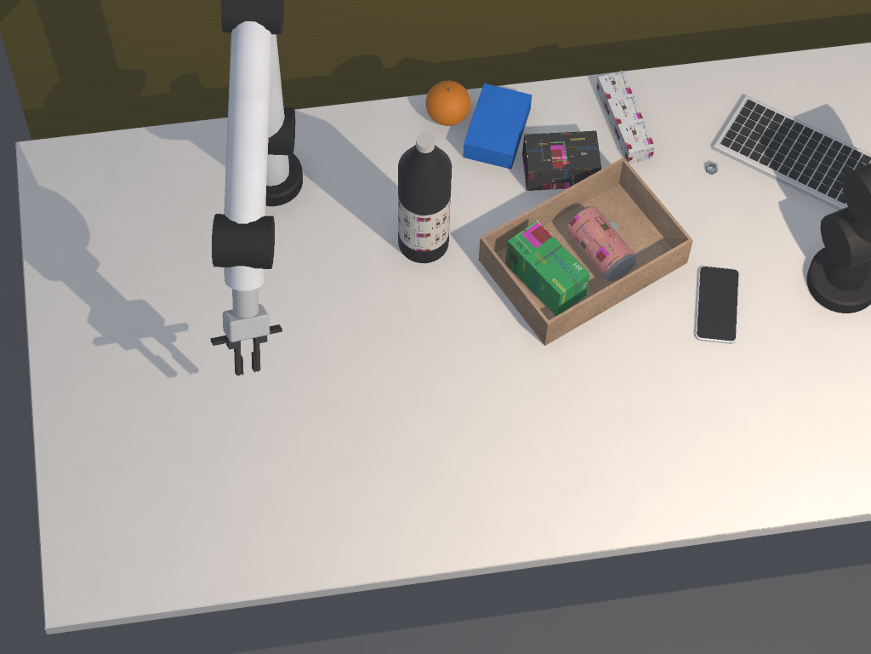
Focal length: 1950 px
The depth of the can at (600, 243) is 3.3 m.
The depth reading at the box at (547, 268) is 3.3 m.
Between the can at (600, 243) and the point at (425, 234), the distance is 0.3 m.
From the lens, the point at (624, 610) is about 4.0 m away.
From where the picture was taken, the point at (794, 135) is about 3.5 m away.
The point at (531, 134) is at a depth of 3.4 m.
